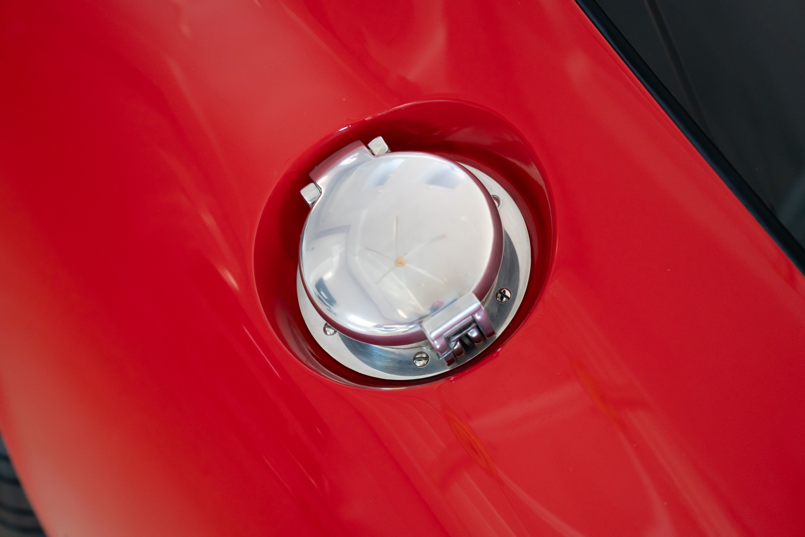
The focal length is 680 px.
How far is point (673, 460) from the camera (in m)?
0.301
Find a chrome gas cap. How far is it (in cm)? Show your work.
Pixel: (407, 261)
Edge pixels: (349, 145), (455, 365)
Size in the image = sqrt((455 - 349)^2 + (365 - 145)^2) = 244 px
True size: about 12.3 cm
Distance from the camera = focal length * true size / size in the image = 680 * 12.3 / 244 = 34.3 cm
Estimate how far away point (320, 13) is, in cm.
38.5
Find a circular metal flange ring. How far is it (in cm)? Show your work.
Pixel: (407, 353)
Edge pixels: (346, 365), (530, 246)
Size in the image = sqrt((530 - 346)^2 + (365 - 246)^2) = 219 px
True size: about 11.9 cm
Distance from the camera = focal length * true size / size in the image = 680 * 11.9 / 219 = 36.9 cm
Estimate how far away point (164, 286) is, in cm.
35.2
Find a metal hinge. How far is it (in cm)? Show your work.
Pixel: (458, 327)
Edge pixels: (432, 345), (484, 308)
Size in the image = sqrt((484 - 432)^2 + (345 - 308)^2) = 64 px
True size: about 3.0 cm
Distance from the camera = focal length * true size / size in the image = 680 * 3.0 / 64 = 31.9 cm
